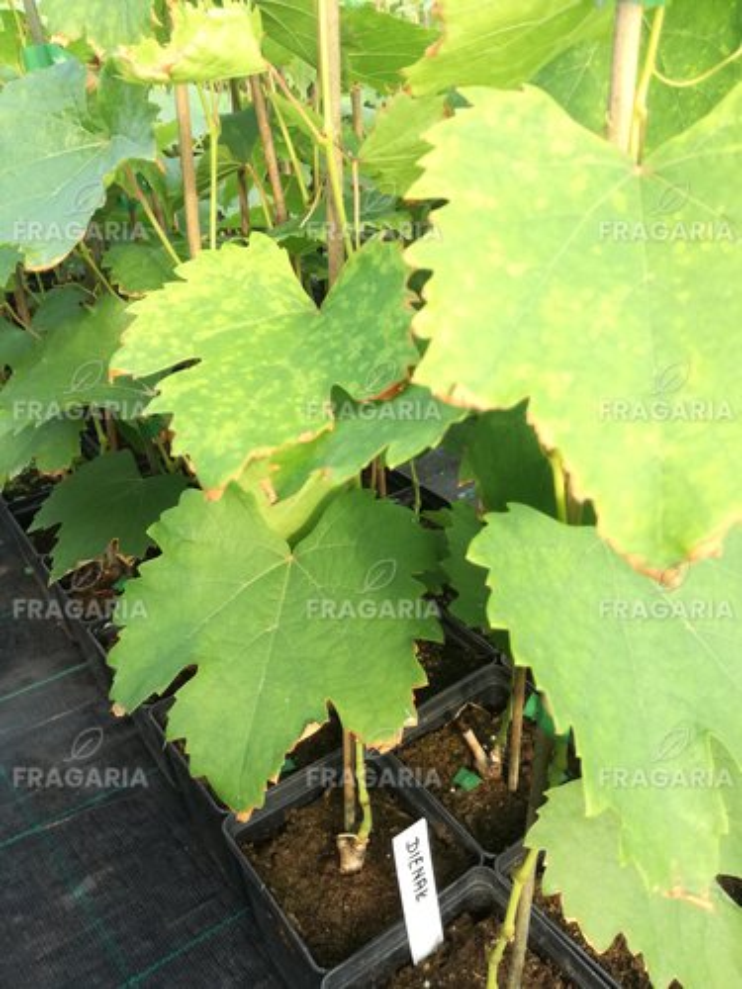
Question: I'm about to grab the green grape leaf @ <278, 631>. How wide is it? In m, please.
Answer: 0.148

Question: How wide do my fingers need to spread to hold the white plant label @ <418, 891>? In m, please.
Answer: 0.016

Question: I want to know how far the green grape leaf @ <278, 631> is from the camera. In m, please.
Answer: 0.596

